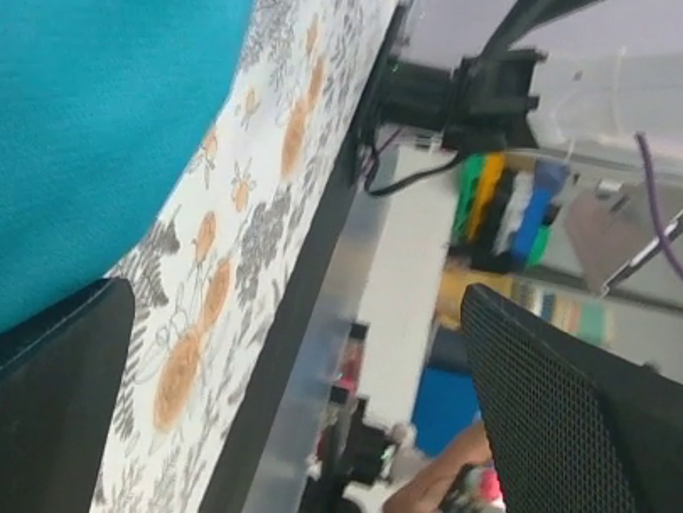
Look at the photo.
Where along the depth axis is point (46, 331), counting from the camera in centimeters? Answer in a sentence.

The camera's distance to point (46, 331) comes out to 10.6cm.

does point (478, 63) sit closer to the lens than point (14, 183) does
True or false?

False

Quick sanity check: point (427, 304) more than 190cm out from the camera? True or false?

True

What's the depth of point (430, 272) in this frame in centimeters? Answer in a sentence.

The camera sees point (430, 272) at a depth of 301.4cm.

